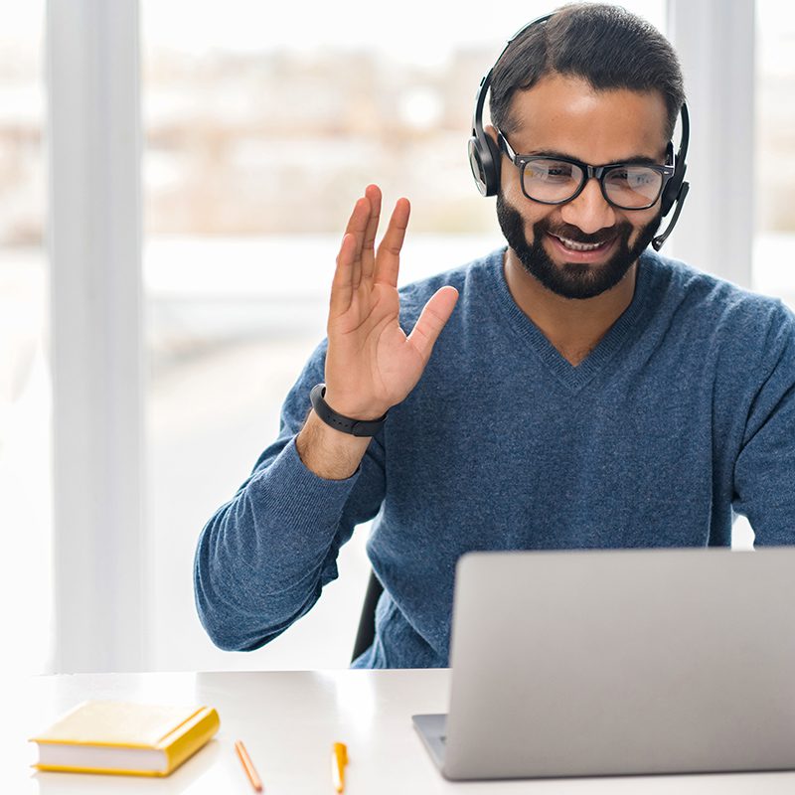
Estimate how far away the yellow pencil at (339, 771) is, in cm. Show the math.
Opposite edges: (340, 741), (340, 794)
Real size across the view ≈ 3.8 cm
Apparent size = 794 - 741 = 53 px
Focal length ≈ 3020 px
Depth = focal length · real size / apparent size = 3020 · 3.8 / 53 = 216.5 cm
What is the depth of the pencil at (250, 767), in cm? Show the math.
Opposite edges: (236, 740), (260, 794)
Real size across the view ≈ 4.2 cm
Apparent size = √((260 - 236)² + (794 - 740)²) = 59 px
Depth = focal length · real size / apparent size = 3020 · 4.2 / 59 = 215.0 cm
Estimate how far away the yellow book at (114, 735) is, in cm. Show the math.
Opposite edges: (35, 736), (207, 744)
Real size across the view ≈ 12.3 cm
Apparent size = √((207 - 35)² + (744 - 736)²) = 172 px
Depth = focal length · real size / apparent size = 3020 · 12.3 / 172 = 216.0 cm
